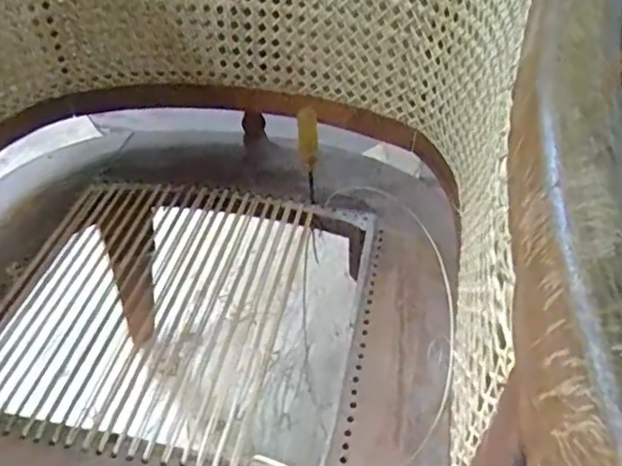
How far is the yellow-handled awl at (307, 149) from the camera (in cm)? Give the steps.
Endpoints: (306, 106), (310, 203)
True span ≈ 10.2 cm
Span in the image = √((310 − 306)² + (203 − 106)²) = 97 px
Focal length ≈ 640 px
Distance = focal length × true span / span in the image = 640 × 10.2 / 97 = 67.3 cm
